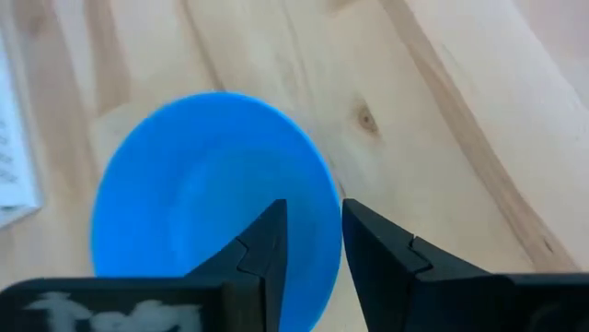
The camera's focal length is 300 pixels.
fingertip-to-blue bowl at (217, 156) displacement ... left: 0.052 meters, up: 0.002 meters, forward: 0.060 meters
